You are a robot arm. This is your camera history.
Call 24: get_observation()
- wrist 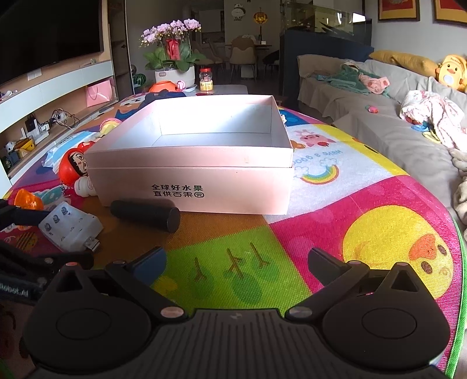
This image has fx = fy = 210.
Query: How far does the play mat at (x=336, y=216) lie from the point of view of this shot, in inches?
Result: Around 7.8 inches
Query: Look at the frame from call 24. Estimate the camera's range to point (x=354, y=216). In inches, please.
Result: Around 7.7 inches
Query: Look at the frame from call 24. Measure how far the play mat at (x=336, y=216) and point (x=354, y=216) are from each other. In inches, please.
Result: Around 0.8 inches
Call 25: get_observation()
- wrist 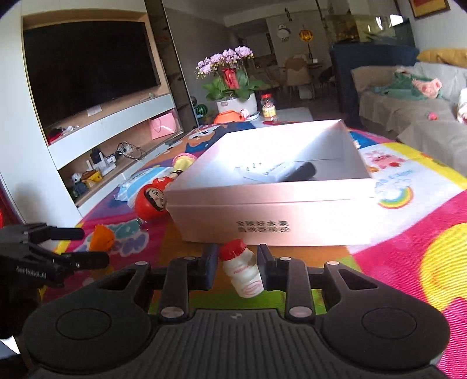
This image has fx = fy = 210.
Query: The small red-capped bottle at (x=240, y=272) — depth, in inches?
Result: Around 5.0 inches
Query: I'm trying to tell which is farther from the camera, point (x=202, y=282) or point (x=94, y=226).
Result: Point (x=94, y=226)
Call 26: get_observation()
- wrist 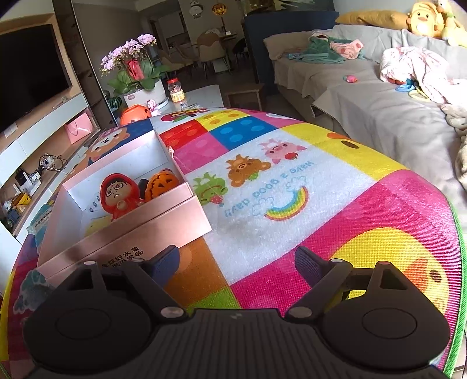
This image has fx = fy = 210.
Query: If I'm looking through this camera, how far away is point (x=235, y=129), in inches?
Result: Around 15.6 inches
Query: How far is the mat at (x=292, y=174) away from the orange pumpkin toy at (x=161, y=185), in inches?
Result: Around 6.2 inches
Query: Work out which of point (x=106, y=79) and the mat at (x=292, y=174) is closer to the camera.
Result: The mat at (x=292, y=174)
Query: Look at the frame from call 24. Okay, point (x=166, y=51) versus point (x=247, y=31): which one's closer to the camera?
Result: Point (x=166, y=51)
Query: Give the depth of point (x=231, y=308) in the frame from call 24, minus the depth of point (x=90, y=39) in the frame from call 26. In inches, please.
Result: -72.5 inches
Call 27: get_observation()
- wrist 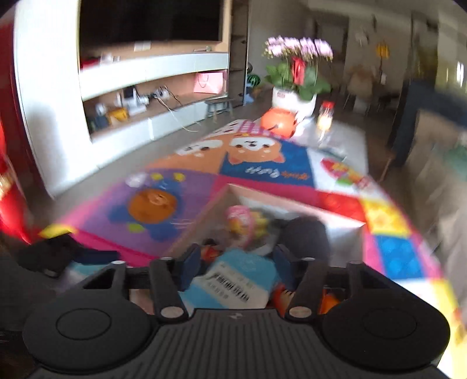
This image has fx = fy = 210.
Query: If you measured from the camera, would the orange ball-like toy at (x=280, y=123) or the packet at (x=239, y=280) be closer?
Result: The packet
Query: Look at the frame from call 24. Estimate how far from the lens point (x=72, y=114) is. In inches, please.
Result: Around 66.8 inches
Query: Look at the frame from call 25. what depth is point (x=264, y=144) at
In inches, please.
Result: Around 13.7 inches
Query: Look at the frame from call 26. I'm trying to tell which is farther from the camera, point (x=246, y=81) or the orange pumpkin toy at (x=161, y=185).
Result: Point (x=246, y=81)
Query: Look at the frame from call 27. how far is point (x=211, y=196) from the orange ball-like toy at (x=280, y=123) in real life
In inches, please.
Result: Around 22.1 inches
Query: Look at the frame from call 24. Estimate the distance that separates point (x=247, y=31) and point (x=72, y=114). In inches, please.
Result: Around 163.2 inches
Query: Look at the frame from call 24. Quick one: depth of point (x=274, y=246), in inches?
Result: Around 6.9 inches
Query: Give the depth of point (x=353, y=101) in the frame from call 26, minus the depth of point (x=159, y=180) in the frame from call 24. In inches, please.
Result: 18.4 inches
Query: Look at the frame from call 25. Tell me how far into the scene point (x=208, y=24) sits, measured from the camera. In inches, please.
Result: Around 133.4 inches
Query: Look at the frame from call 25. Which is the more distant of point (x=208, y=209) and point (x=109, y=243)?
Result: Point (x=109, y=243)
